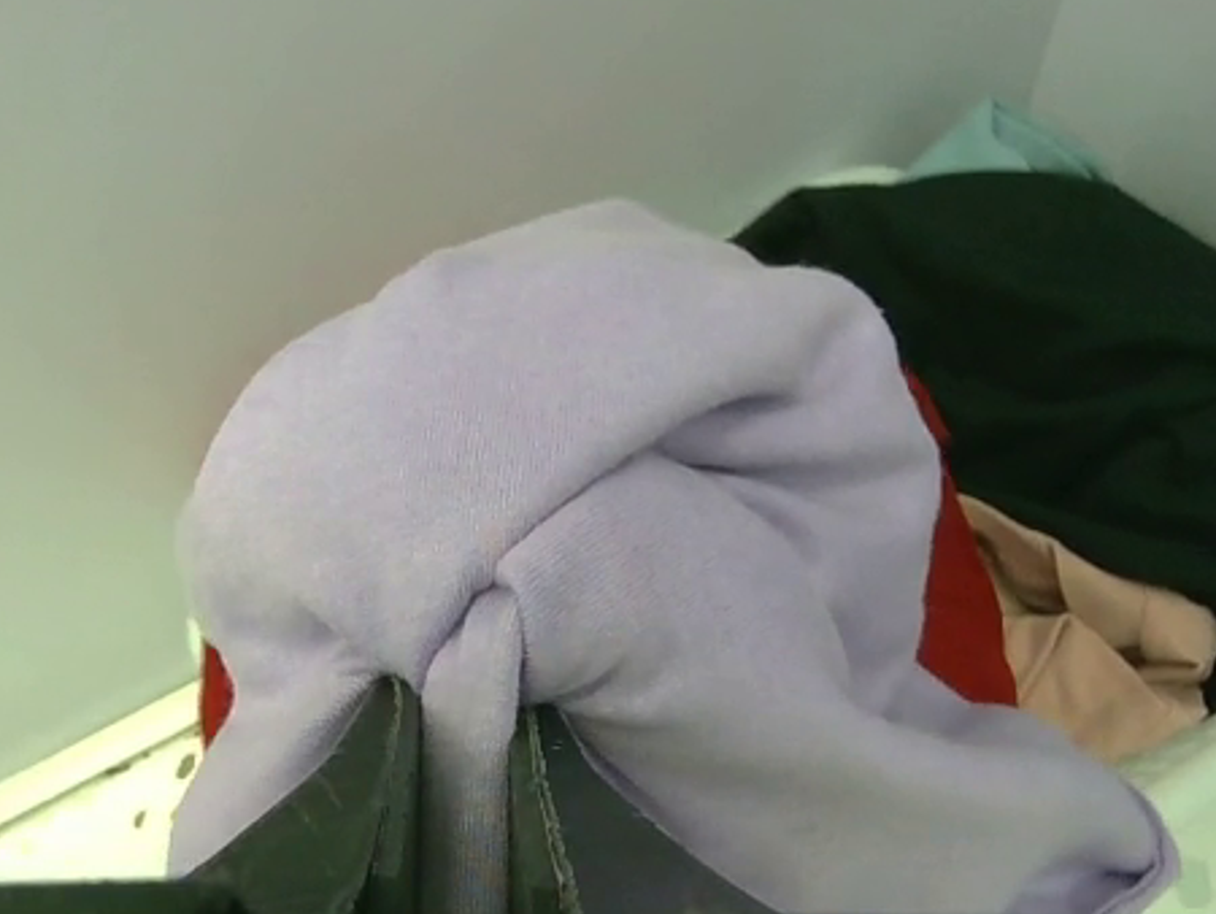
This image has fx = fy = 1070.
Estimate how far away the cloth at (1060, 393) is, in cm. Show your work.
Real size ≈ 11.1 cm
Edge pixels: (981, 497), (1183, 233)
Apparent size = √((1183 - 981)² + (497 - 233)²) = 332 px
Distance from the camera = focal length × real size / apparent size = 1070 × 11.1 / 332 = 35.8 cm
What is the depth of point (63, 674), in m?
0.48
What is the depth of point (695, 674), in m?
0.12
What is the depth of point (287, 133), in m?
0.31
